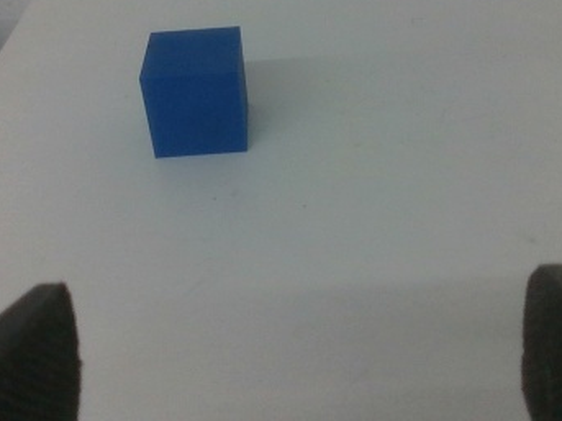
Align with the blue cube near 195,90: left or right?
Left.
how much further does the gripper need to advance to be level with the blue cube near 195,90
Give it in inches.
The blue cube near 195,90: 10.1 inches.
